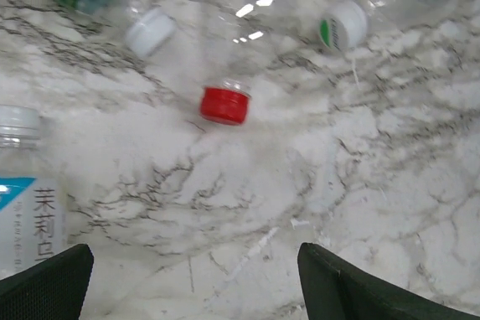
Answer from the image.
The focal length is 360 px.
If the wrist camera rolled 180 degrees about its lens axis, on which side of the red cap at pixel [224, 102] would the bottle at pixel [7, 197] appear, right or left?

Right.

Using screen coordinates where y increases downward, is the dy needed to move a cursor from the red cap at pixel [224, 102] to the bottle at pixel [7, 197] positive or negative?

Positive.

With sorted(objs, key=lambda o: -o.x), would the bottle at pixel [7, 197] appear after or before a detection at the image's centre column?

After.

